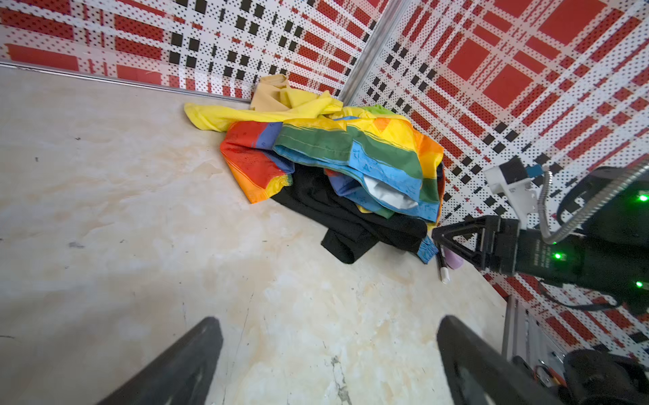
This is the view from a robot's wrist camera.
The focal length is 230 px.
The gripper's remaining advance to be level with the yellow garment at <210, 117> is 13.8 inches.
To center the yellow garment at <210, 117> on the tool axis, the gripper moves 7.8 inches to the left and 1.3 inches up.
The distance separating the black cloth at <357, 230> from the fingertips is 12.5 inches.
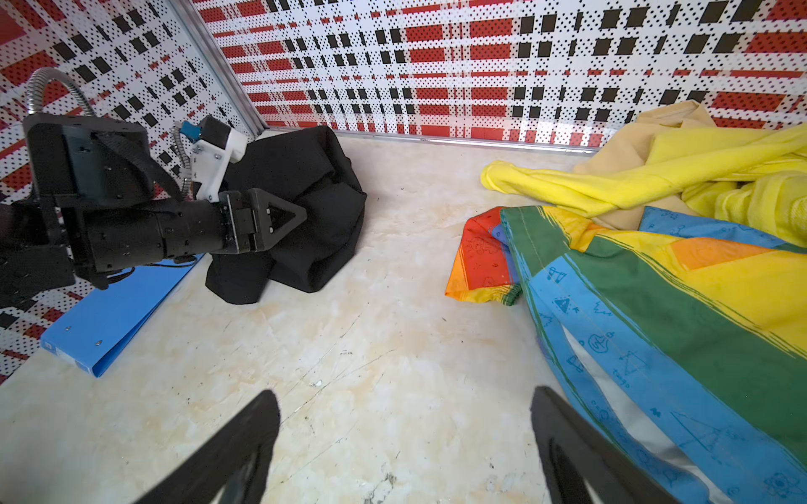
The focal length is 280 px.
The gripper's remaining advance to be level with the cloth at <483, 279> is 9.4 inches.
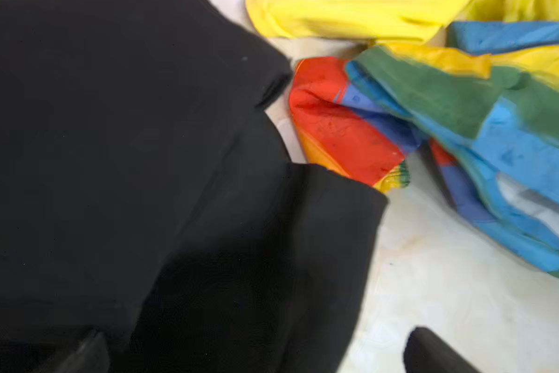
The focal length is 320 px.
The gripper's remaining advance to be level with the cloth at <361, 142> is 7.9 inches.
